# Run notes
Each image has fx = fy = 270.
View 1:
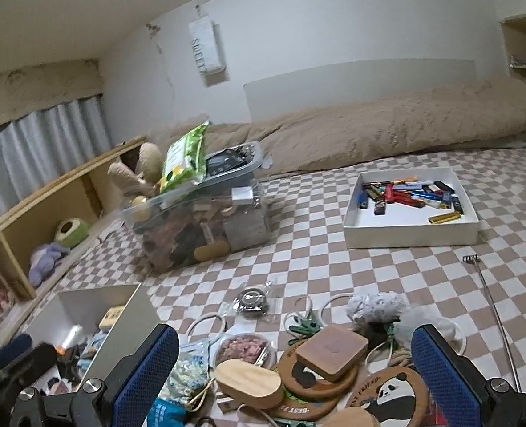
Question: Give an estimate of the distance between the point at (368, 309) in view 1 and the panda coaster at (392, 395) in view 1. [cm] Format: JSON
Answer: {"answer_cm": 12.4}

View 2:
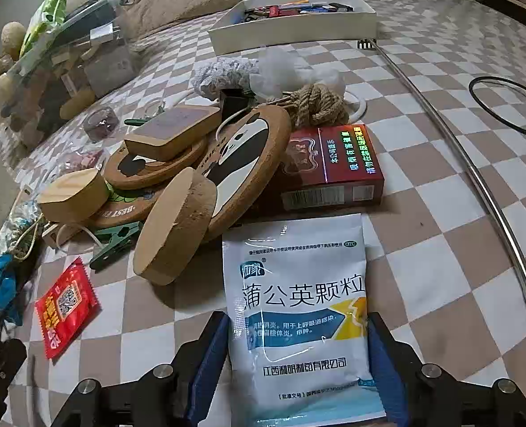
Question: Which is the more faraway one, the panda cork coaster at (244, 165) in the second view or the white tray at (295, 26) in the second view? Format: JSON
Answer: {"answer": "white tray"}

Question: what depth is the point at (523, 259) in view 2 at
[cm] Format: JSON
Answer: {"answer_cm": 9.5}

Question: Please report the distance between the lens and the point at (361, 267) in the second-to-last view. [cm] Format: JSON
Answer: {"answer_cm": 45.6}

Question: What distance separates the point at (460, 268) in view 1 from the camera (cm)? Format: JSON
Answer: {"answer_cm": 36.3}

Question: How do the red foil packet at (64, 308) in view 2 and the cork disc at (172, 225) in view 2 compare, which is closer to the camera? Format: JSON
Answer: {"answer": "cork disc"}

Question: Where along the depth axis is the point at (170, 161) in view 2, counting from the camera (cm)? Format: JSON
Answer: {"answer_cm": 20.4}

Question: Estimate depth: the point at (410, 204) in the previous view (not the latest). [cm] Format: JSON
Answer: {"answer_cm": 58.7}

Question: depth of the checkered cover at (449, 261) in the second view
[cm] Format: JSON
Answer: {"answer_cm": 12.0}

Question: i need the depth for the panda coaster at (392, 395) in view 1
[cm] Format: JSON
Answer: {"answer_cm": 19.9}

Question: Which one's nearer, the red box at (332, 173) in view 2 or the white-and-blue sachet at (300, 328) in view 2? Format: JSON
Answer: {"answer": "white-and-blue sachet"}

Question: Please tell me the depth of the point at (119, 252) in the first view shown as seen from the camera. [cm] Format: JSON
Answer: {"answer_cm": 83.0}

